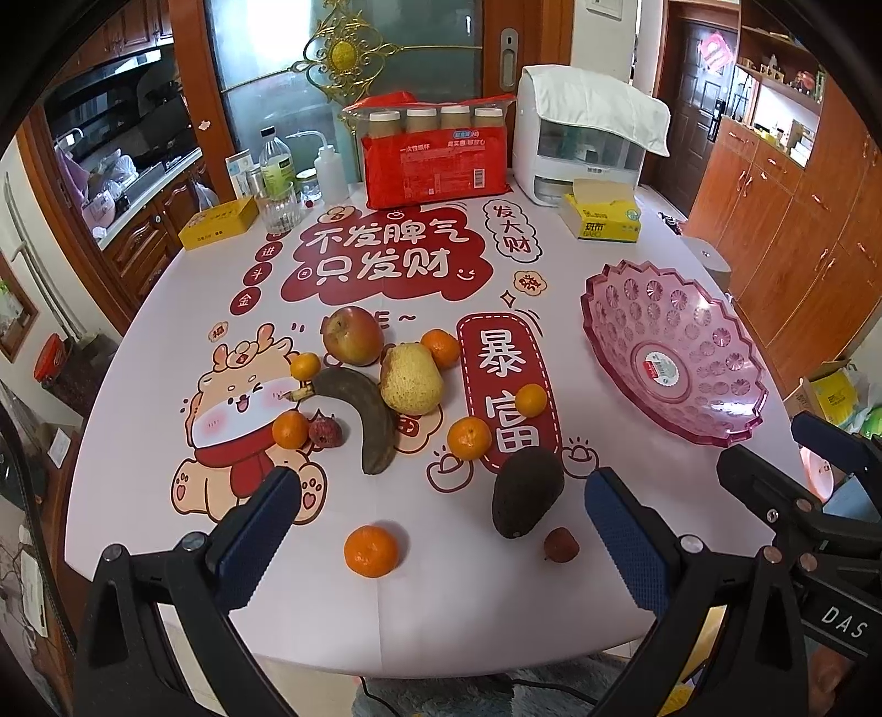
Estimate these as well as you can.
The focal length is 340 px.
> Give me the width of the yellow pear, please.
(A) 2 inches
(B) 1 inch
(A)
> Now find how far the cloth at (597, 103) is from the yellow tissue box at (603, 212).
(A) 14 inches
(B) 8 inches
(B)
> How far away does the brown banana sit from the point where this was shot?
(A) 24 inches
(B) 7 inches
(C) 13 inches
(C)
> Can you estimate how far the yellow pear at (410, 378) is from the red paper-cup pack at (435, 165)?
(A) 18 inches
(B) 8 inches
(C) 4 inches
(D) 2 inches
(A)
